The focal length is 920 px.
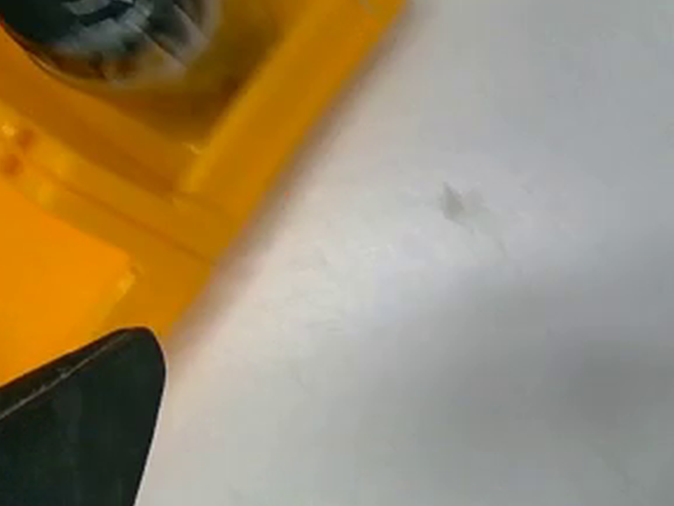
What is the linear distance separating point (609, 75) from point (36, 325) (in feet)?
0.789

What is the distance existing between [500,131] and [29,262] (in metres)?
0.189

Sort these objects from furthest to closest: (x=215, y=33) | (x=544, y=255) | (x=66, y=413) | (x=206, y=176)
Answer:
(x=544, y=255)
(x=206, y=176)
(x=215, y=33)
(x=66, y=413)

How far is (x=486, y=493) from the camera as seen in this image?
341mm

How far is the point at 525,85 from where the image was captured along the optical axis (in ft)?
1.124

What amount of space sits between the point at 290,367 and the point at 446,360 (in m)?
0.060

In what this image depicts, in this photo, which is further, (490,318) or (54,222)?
(54,222)

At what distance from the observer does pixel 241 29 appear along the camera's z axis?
328 mm

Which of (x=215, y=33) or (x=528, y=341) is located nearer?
(x=215, y=33)

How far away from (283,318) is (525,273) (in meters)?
0.094

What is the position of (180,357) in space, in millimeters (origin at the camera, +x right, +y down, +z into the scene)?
(-59, 40, 363)

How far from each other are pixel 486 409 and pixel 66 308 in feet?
0.544

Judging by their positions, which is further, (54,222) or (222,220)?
(54,222)

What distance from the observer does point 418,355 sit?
34.7 centimetres

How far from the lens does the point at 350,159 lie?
13.93 inches

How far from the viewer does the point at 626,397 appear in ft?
1.091

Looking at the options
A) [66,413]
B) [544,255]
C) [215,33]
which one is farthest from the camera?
[544,255]

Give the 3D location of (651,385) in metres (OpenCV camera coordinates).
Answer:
(0.118, 0.050, 0.331)

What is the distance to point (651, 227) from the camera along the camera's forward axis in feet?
1.092

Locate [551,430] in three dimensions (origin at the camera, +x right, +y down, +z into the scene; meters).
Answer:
(0.081, 0.067, 0.337)

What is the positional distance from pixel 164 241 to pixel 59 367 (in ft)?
0.630

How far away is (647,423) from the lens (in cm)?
33.1

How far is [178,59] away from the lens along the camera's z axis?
0.283m
